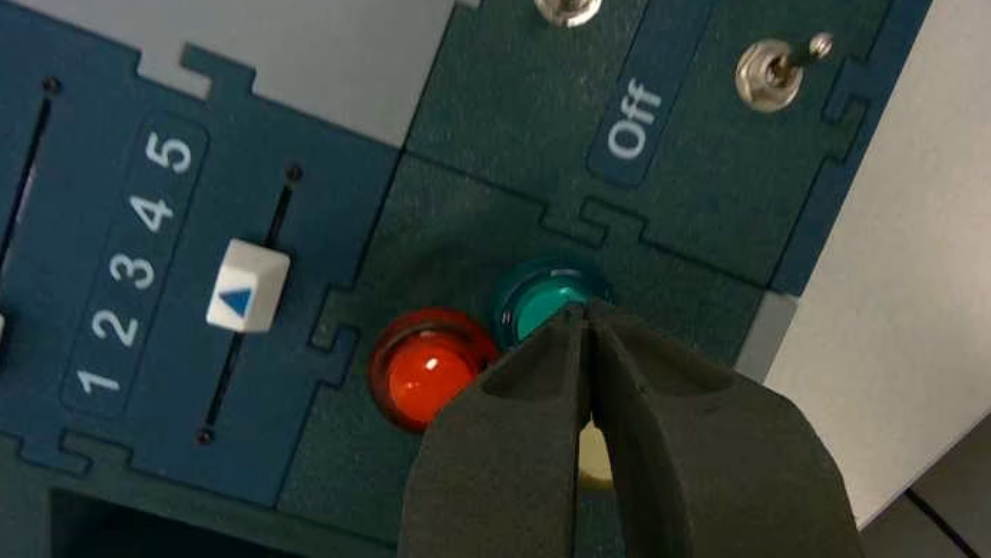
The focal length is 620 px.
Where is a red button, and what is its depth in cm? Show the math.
Pixel: (433, 350)
Edges: (379, 404), (466, 317)
Size in pixels = √((466 − 379)² + (404 − 317)²) = 123 px
Real size ≈ 3.0 cm
Depth = focal length × real size / size in pixels = 620 × 3.0 / 123 = 15.1 cm
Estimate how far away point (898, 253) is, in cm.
25.6
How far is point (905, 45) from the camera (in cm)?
15.7
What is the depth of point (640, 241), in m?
0.159
